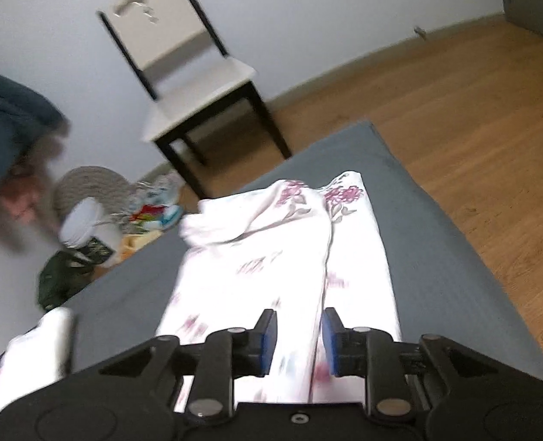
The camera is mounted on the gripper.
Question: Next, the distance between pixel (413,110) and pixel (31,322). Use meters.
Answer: 1.878

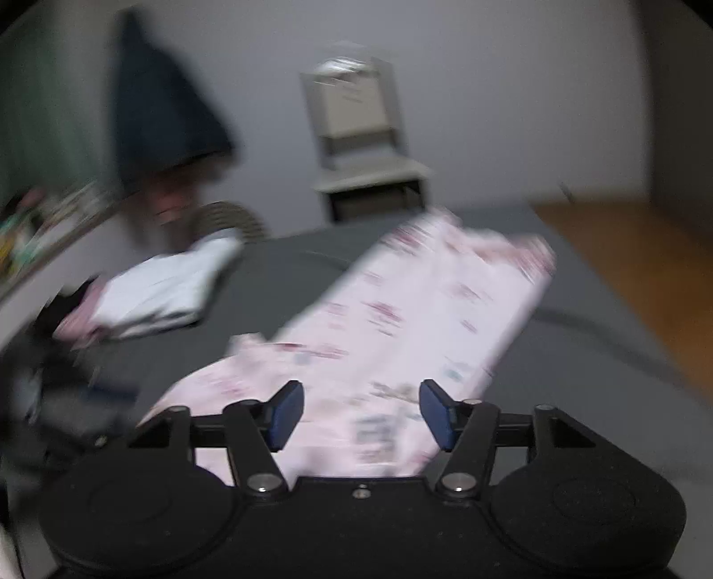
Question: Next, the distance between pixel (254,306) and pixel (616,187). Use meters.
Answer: 2.153

